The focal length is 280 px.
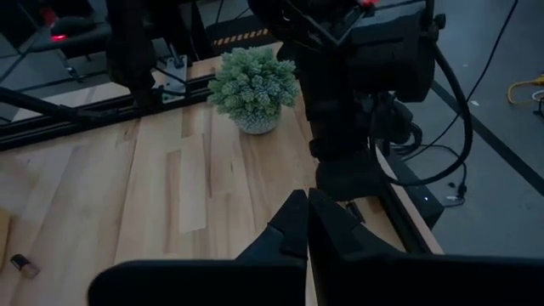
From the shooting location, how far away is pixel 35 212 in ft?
1.530

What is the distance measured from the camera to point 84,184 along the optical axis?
0.492 metres

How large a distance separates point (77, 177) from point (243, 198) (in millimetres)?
328

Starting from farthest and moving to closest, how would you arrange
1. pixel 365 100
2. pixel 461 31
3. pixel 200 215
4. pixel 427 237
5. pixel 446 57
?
pixel 461 31 > pixel 446 57 > pixel 200 215 > pixel 427 237 > pixel 365 100

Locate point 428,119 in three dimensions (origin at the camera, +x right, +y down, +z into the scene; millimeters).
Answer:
(903, -201, 1608)

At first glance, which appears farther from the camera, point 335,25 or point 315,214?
point 335,25

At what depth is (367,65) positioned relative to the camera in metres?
0.240

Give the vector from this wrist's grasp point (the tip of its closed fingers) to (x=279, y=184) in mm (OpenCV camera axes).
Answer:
(-3, 30, 324)

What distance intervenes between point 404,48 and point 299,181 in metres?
0.256

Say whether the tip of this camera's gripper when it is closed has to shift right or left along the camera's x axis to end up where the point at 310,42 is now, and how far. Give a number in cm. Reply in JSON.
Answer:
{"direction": "right", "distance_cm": 2.2}

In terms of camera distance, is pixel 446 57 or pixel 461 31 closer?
pixel 446 57

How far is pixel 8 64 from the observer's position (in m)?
2.704

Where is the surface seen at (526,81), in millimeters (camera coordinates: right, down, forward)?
(1555, -448, 1690)

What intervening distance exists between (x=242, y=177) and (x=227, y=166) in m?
0.039

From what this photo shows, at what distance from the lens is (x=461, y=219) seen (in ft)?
3.914

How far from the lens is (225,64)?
451 mm

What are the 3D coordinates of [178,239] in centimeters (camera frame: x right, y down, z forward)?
(-13.8, 12.2, 39.5)

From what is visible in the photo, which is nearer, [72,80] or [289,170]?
[289,170]

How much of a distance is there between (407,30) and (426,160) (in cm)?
139.1

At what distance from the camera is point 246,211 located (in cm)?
41.0

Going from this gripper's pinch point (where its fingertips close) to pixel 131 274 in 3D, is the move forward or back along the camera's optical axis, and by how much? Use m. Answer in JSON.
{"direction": "back", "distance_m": 0.073}

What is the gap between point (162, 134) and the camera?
1.810 ft

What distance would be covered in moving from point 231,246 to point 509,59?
91.92 inches

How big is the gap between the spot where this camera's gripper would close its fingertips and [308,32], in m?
0.185

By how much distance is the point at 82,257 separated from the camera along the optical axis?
39.7 cm

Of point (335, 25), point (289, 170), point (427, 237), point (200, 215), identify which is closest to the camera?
point (335, 25)

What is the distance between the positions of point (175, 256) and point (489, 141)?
166.5 centimetres
